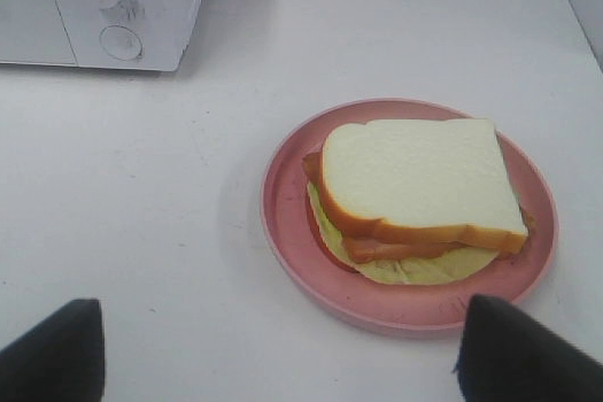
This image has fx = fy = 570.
the round button located at (117, 39) offset from the fingertips along pointing direction	41.6 cm.
the round button located at (117, 39) lateral offset from the fingertips	Left 13.4 cm.
fingertip move to the microwave located at (84, 1)	Left 15.4 cm, up 4.7 cm and forward 39.9 cm.
